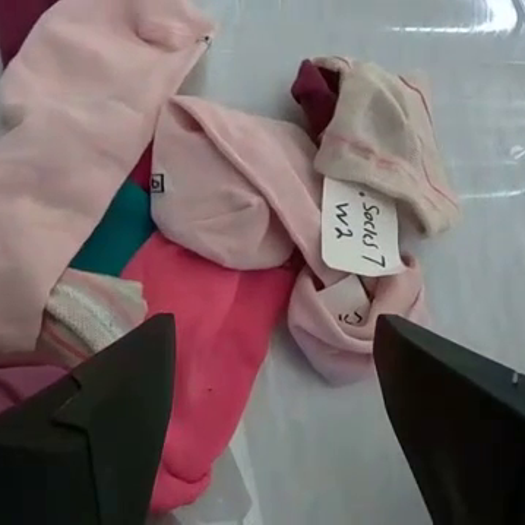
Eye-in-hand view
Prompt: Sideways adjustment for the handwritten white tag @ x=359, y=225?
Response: Roughly 1.7 in right.

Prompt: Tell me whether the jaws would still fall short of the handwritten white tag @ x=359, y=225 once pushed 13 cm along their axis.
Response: No

